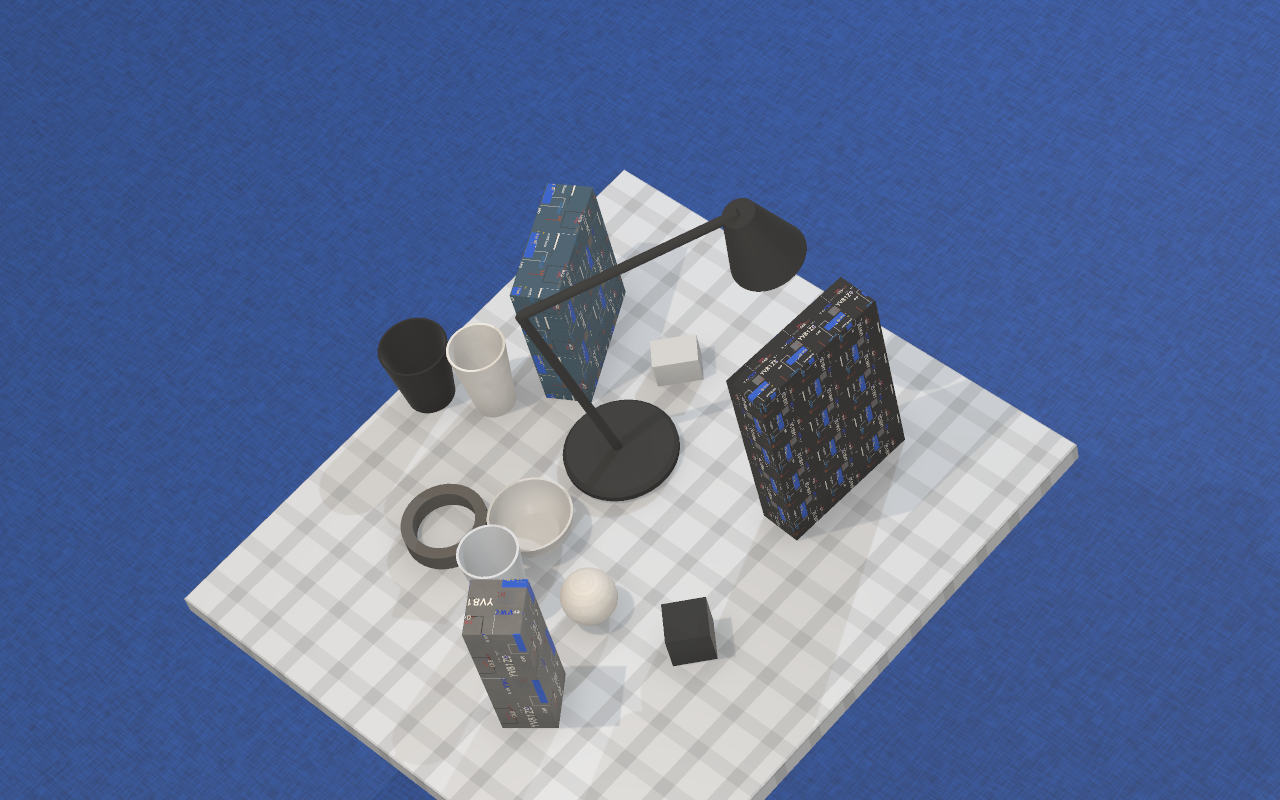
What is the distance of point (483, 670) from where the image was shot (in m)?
3.699

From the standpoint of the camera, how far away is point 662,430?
13.057 feet

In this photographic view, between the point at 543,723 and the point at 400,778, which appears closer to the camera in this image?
the point at 543,723

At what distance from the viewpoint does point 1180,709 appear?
437.6 cm

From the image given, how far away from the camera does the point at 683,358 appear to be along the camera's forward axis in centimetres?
400.7

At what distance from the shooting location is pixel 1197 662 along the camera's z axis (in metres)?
4.411

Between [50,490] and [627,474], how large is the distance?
50.93 inches

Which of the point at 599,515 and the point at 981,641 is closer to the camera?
the point at 599,515

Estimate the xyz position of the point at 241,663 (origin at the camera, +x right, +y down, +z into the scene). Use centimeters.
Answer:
(-55.7, 36.8, 468.8)

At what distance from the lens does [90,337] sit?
199.99 inches

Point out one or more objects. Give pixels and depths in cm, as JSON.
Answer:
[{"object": "block", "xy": [676, 360], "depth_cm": 400.7}]

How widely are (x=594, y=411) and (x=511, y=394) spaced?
0.557 ft

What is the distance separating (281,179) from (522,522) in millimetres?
1390

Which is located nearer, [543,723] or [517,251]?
[543,723]

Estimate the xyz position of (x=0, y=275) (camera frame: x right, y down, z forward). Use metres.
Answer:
(-0.988, -0.192, 5.185)

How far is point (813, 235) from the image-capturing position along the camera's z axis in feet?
16.197

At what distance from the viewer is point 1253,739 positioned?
4331 millimetres

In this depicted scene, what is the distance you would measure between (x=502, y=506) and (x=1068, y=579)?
3.091 ft
